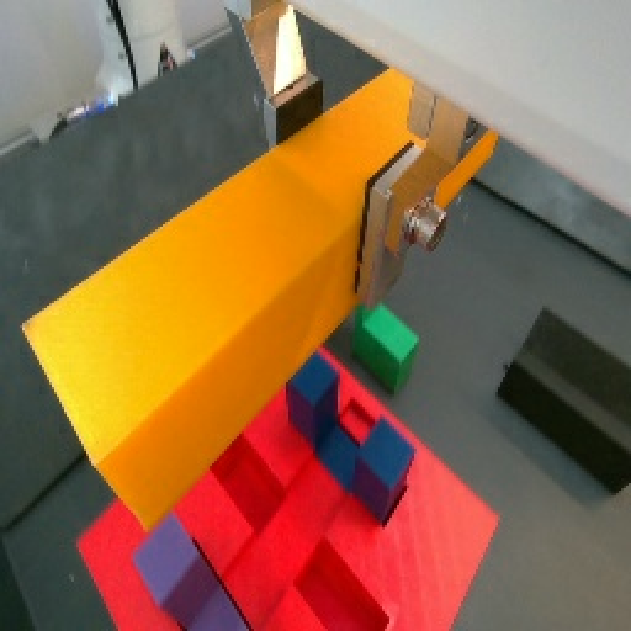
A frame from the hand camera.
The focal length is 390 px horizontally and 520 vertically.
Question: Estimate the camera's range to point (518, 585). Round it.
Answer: 13 inches from the camera.

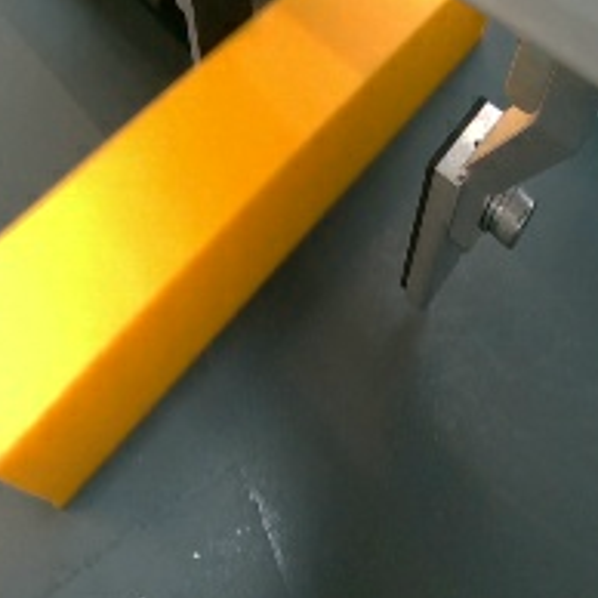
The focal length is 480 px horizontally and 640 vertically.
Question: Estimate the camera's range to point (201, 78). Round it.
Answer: 5 inches from the camera.

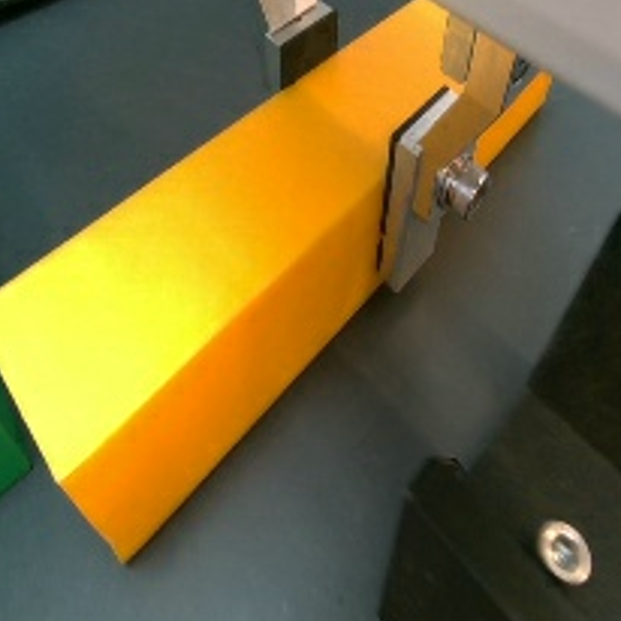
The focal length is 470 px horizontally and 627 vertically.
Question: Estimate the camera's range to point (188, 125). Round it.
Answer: 8 inches from the camera.

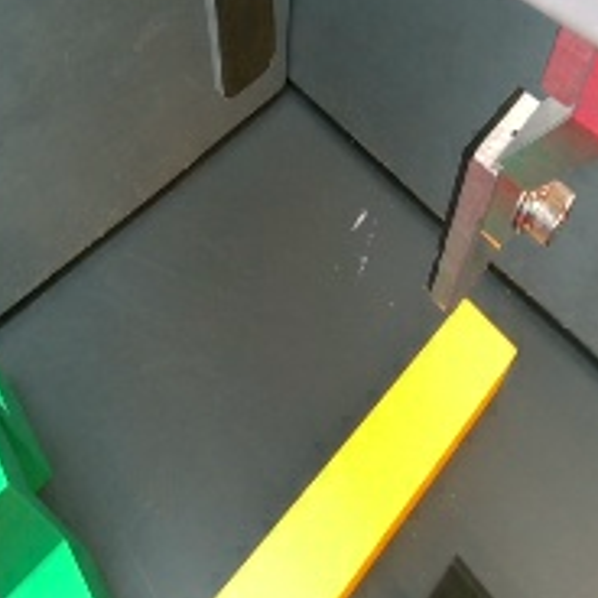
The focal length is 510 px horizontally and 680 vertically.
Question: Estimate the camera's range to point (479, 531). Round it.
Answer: 11 inches from the camera.

